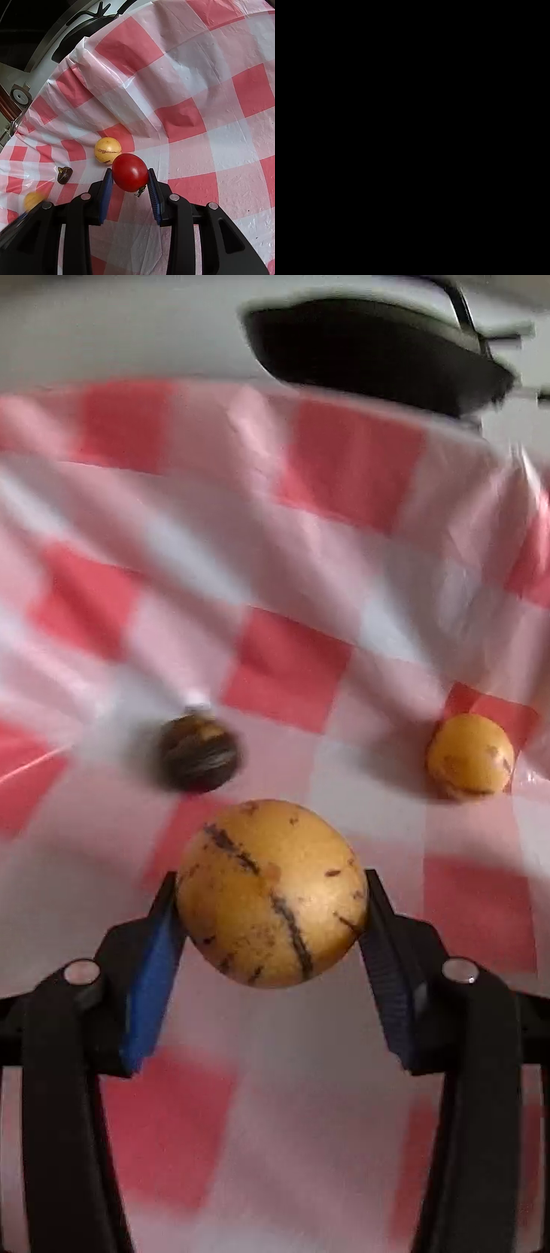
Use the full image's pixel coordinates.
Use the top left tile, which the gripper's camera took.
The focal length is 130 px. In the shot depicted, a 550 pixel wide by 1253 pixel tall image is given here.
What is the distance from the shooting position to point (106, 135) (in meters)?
0.21

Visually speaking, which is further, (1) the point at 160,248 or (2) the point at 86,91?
(2) the point at 86,91

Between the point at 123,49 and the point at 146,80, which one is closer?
the point at 123,49

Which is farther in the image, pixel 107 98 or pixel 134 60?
pixel 107 98

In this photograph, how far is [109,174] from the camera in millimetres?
106

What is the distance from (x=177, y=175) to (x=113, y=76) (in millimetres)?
132

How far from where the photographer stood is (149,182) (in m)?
0.10

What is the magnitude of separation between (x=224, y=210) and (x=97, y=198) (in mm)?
110

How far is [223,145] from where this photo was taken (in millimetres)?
130

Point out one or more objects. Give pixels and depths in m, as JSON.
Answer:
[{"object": "red tomato", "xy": [130, 172], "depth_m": 0.106}, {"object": "plain yellow fruit", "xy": [107, 150], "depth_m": 0.187}, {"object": "streaked yellow fruit", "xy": [32, 201], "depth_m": 0.209}, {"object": "cloth", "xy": [234, 106], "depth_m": 0.123}, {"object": "dark brown fruit", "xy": [64, 174], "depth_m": 0.232}]

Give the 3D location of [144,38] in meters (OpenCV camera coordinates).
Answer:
(0.009, -0.097, 0.101)

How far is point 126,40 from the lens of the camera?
10.3cm

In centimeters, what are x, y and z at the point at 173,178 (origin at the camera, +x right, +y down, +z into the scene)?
(4.2, 4.6, 13.9)

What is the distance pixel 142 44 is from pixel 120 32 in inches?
1.02

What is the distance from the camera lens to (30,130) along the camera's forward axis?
25.7 centimetres

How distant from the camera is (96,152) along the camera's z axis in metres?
0.19

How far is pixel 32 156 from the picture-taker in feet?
0.90

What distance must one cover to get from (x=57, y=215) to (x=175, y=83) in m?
0.15
